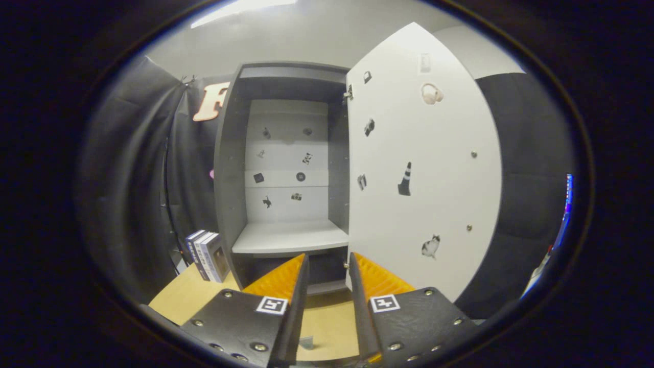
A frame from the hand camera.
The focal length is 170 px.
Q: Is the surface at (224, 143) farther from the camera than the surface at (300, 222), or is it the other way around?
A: The surface at (300, 222)
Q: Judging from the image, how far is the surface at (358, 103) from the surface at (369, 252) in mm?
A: 443 mm
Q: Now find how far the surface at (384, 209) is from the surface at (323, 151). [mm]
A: 494 mm
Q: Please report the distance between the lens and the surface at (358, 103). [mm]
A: 387 mm
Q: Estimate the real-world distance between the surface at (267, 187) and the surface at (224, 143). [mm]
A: 337 mm
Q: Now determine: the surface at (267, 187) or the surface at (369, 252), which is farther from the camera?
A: The surface at (267, 187)
